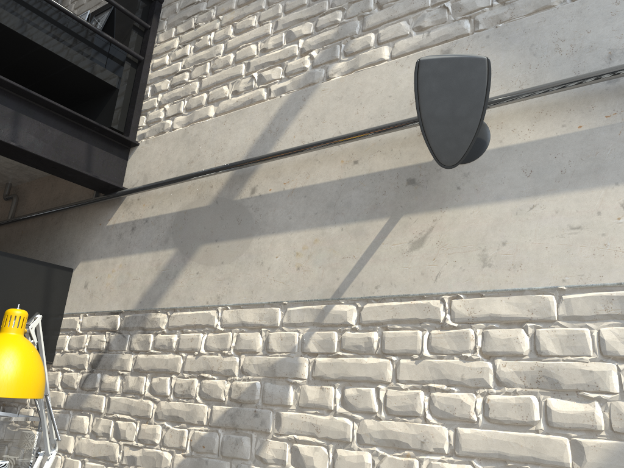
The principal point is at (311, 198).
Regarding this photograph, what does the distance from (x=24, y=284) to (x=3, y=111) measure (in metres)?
0.73

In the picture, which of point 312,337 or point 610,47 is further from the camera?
point 312,337

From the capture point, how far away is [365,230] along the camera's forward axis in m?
1.62

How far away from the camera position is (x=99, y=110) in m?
2.58

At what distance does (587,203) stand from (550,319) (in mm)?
288

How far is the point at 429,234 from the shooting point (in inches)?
58.9

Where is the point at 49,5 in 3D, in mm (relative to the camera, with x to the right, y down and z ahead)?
(-1209, -888, 2479)

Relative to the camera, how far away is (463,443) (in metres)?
1.27

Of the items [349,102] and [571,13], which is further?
[349,102]

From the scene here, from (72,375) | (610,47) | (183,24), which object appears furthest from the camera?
(183,24)

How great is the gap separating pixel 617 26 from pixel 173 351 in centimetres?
171

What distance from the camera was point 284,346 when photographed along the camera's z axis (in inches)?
65.2

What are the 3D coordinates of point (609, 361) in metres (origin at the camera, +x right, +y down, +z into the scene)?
(0.64, 0.35, 1.16)

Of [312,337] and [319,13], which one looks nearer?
[312,337]

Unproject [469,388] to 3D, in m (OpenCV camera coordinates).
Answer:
(0.38, 0.46, 1.31)

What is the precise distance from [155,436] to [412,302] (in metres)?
1.04

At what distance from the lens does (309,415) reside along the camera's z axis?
153 cm

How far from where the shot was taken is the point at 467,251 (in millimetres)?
1416

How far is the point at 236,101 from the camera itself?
2.17 metres

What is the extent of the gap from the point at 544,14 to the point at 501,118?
324 mm

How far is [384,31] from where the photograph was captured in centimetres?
183

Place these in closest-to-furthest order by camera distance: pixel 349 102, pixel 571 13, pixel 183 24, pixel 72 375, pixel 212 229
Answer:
pixel 571 13, pixel 349 102, pixel 212 229, pixel 72 375, pixel 183 24

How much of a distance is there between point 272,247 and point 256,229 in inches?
4.3
